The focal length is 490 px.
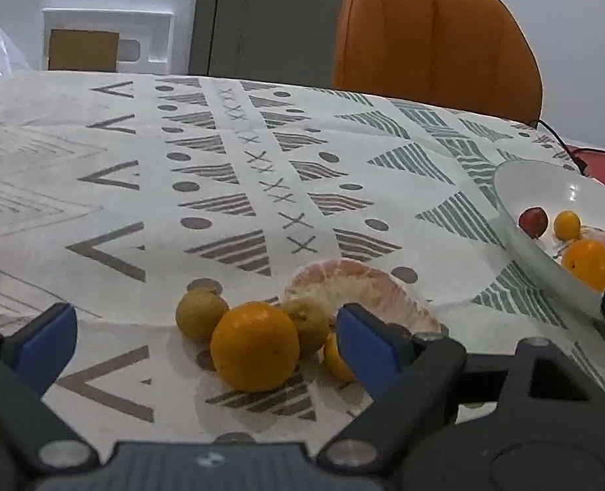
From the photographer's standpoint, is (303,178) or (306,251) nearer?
(306,251)

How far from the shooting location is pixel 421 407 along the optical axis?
0.08m

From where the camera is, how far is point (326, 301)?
0.26m

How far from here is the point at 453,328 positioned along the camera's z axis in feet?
0.90

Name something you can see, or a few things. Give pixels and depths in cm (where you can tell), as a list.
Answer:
- small brown fruits [200, 314]: 21.6 cm
- peeled segment [360, 291]
- orange [256, 345]: 19.6 cm

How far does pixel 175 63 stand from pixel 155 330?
1.57 meters

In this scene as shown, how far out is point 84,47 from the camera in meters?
1.43

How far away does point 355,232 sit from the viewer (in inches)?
12.67

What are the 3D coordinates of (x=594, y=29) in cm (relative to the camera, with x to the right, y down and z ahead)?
(77.1, -50.5, 99.4)

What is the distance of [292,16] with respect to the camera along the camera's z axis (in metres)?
1.60

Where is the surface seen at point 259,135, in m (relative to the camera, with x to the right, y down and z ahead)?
(-0.035, -0.094, 0.411)

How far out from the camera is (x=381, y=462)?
0.211 ft

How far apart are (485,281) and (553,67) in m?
1.14

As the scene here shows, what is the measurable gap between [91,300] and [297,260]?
121 mm

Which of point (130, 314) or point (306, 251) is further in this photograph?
point (306, 251)

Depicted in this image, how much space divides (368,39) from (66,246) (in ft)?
2.01

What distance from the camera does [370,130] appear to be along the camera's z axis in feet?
1.53
